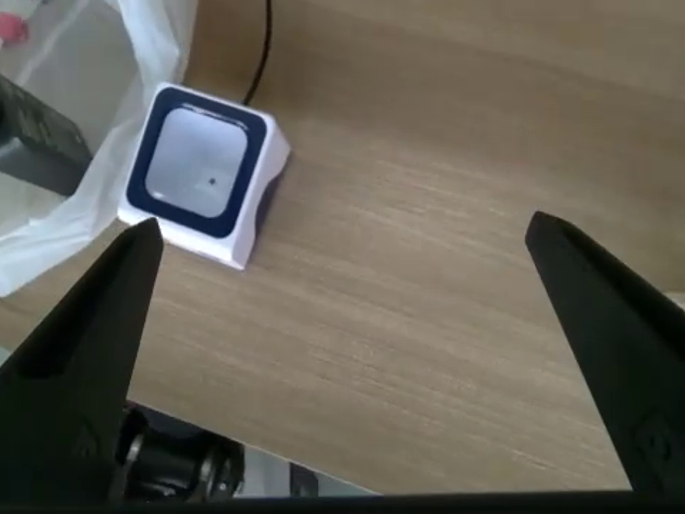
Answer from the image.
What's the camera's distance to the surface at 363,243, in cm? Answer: 37 centimetres
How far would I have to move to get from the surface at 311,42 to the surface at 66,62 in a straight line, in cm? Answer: 21 centimetres
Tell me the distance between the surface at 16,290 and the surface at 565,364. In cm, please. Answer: 44 centimetres
